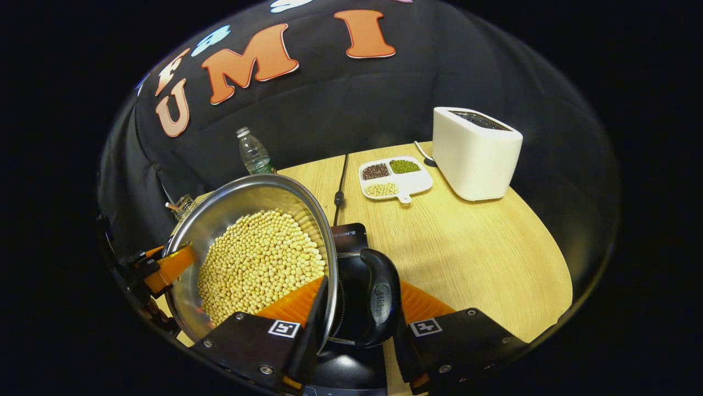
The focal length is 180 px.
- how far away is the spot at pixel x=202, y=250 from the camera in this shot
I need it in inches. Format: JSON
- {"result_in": 8.4}
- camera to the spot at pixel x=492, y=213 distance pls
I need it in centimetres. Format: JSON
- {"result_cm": 26.1}
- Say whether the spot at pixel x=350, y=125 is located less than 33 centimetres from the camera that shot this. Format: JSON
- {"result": false}
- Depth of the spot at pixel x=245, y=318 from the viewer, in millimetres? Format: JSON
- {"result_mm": 65}
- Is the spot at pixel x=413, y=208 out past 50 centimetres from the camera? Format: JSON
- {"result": false}
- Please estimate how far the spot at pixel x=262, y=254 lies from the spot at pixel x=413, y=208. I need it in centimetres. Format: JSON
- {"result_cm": 26.3}
